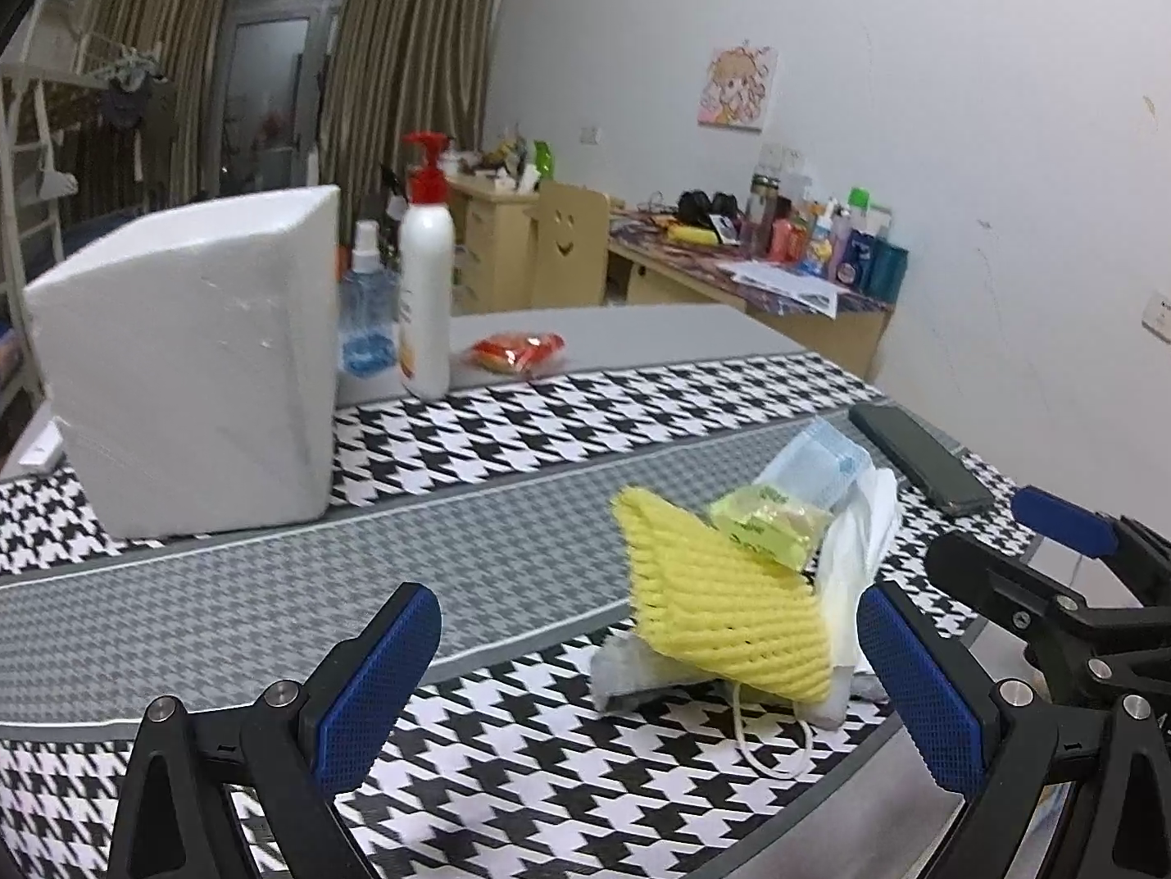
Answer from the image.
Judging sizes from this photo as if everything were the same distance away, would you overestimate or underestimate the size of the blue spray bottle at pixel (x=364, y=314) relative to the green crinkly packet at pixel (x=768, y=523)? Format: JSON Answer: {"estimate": "underestimate"}
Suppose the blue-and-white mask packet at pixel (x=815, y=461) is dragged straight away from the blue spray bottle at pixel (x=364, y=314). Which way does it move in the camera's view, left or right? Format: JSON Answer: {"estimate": "right"}
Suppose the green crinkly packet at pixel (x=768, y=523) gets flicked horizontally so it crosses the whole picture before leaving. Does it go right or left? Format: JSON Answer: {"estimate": "left"}
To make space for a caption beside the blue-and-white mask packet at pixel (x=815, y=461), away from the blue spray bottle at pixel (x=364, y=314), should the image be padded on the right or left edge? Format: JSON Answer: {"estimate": "right"}
